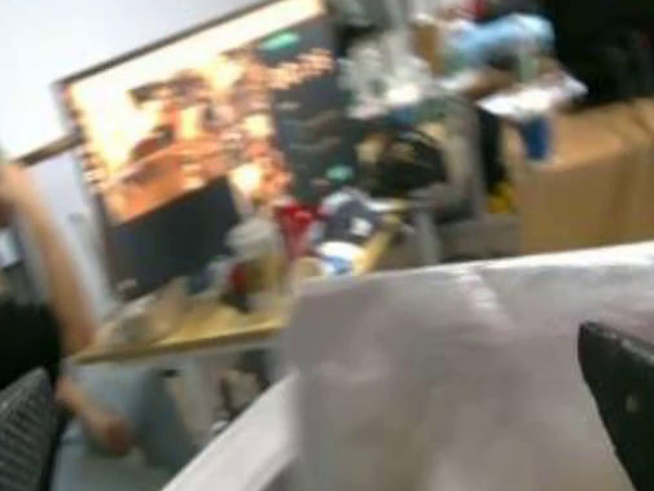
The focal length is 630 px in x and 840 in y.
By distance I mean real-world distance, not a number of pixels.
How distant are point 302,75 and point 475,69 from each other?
127.8 cm

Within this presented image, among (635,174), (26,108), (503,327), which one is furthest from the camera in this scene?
(26,108)

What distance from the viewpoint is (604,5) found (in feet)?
5.36

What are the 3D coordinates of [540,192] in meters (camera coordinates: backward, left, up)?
(-1.446, -0.464, 0.083)

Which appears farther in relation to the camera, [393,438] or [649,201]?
[649,201]

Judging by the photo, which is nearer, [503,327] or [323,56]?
[503,327]

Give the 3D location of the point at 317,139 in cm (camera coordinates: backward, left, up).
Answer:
(-144.2, 2.4, 17.6)

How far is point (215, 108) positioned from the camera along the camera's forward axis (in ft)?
4.37

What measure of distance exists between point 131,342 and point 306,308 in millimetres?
1040

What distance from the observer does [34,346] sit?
1356mm

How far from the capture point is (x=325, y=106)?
1.45 m

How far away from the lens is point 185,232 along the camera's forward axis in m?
1.29

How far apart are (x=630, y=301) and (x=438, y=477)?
13.1cm

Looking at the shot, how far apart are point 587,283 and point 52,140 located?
9.263ft

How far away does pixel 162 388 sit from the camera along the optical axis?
174.3cm

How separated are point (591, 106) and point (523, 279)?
1502 mm

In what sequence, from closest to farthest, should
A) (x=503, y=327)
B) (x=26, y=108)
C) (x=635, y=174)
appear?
(x=503, y=327) < (x=635, y=174) < (x=26, y=108)

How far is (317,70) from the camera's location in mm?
1450

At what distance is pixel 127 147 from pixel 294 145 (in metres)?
0.37

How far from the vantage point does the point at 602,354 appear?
0.11 metres

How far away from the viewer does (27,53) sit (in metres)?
2.74

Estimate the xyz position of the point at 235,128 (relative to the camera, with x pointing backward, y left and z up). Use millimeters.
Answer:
(-1351, 199, 184)

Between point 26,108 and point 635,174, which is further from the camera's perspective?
point 26,108
